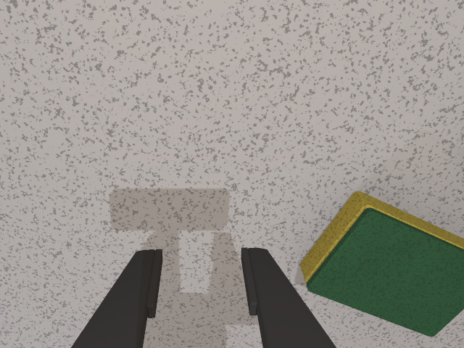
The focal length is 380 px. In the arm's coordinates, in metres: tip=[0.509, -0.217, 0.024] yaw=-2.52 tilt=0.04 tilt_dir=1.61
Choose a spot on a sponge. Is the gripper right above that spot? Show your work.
Sponge: at (396, 266)
Where the gripper would land: (204, 154)
Error right in the image ≈ 0.121 m
Error up in the image ≈ -0.065 m
Image right, in the arm's axes = (cos(yaw), sin(yaw)) = (cos(-2.52), sin(-2.52)) = (-0.813, -0.582)
Image up, in the arm's axes = (-sin(yaw), cos(yaw)) = (0.582, -0.813)
Move = error right * image right + error up * image up = 0.121 * (-0.813, -0.582) + (-0.065) * (0.582, -0.813) = (-0.136, -0.018) m
Target = tip + move = (0.509, -0.217) + (-0.136, -0.018) = (0.373, -0.235) m
Length of the move = sqrt((-0.136)^2 + (-0.018)^2) = 0.137 m
Lined up (within 0.02 m)? 0.137 >= 0.02, so no
